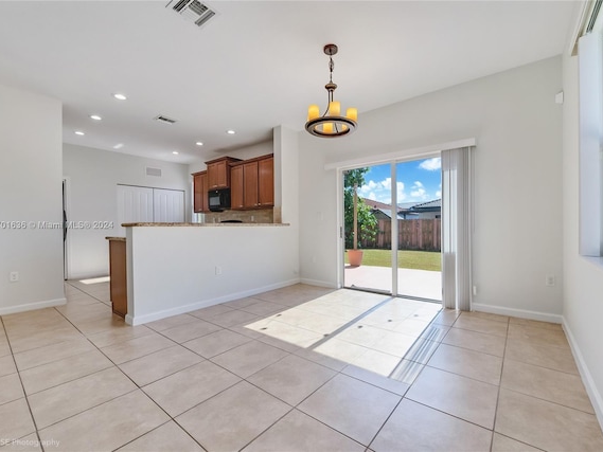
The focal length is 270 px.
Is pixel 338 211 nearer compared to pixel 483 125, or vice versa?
pixel 483 125

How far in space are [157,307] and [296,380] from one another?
2.16m

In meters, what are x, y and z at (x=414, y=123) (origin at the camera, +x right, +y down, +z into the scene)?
(1.63, -1.47, 3.76)

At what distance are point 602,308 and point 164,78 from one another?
456 cm

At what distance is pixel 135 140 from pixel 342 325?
5.66 metres

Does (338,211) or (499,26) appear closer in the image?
(499,26)

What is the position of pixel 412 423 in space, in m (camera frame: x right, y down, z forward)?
(0.62, 1.10, 1.46)

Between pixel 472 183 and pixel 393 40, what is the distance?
1899 mm

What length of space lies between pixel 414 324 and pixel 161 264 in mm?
3012

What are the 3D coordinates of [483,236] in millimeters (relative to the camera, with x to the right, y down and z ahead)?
(2269, 134, 3207)

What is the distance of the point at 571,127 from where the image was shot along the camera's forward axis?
2281 mm

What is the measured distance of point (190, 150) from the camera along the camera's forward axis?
21.9 feet

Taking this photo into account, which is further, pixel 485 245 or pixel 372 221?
pixel 372 221

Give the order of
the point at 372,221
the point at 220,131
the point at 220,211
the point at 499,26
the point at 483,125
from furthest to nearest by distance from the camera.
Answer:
the point at 220,211
the point at 220,131
the point at 372,221
the point at 483,125
the point at 499,26

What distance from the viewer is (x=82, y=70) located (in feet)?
10.7

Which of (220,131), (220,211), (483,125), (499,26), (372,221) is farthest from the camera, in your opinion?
(220,211)

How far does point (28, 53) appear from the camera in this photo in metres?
2.96

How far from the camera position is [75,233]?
6050 millimetres

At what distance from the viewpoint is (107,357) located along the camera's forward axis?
2368 mm

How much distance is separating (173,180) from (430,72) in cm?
685

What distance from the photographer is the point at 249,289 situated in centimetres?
435

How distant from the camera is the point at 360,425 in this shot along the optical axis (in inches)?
57.9

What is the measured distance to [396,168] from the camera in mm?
4024
